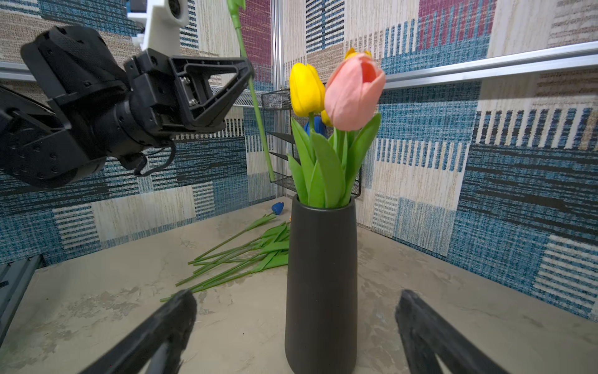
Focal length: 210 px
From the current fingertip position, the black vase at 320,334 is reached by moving 30 mm right, 157 mm down and 77 mm forward.
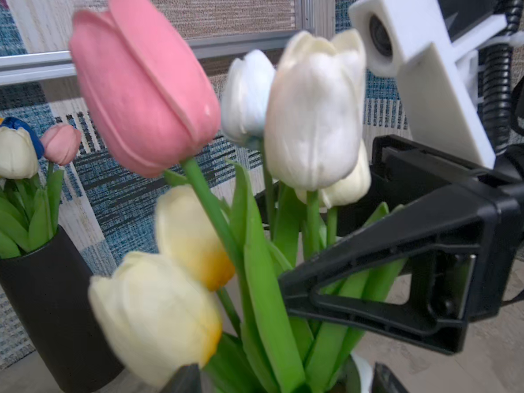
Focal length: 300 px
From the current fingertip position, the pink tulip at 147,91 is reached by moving 39 mm left, 78 mm up and 33 mm forward.
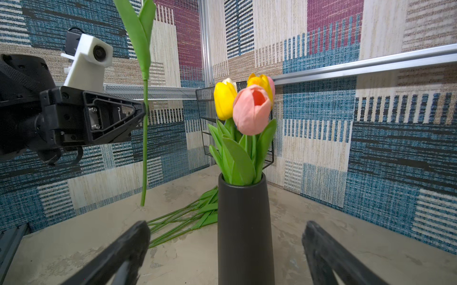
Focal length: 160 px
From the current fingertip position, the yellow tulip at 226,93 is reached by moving 3 mm right, 47 mm up and 137 mm forward.
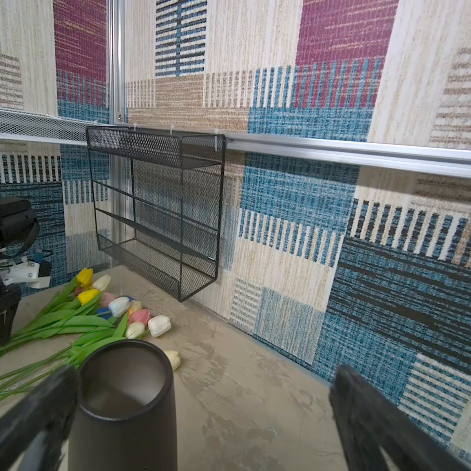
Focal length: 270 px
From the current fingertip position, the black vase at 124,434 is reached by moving 48 mm left, 90 mm down and 32 mm forward.
